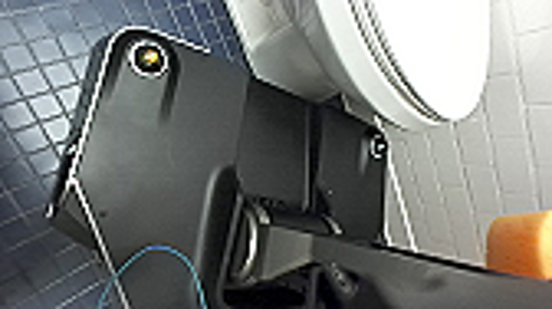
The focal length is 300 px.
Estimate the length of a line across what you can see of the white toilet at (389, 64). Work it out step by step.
Physical size ≈ 54.1 cm
Endpoints: (251, 64), (484, 64)
Apparent size = 484 - 251 = 233 px
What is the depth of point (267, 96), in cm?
61.3
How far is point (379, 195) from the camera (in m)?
0.710
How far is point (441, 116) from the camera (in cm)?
53.5
